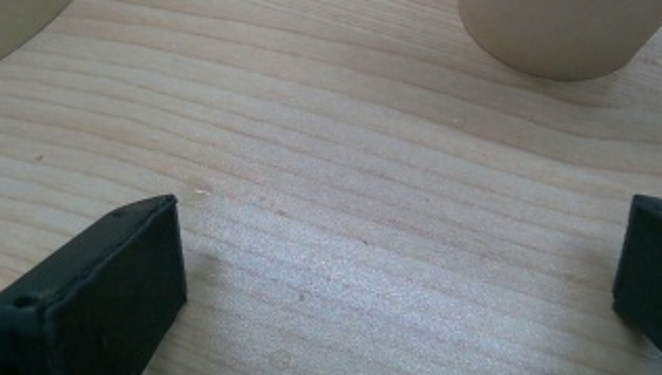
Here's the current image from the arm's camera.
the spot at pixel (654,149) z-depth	11.1 centimetres
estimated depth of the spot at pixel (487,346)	9.4 centimetres
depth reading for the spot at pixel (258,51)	13.1 centimetres
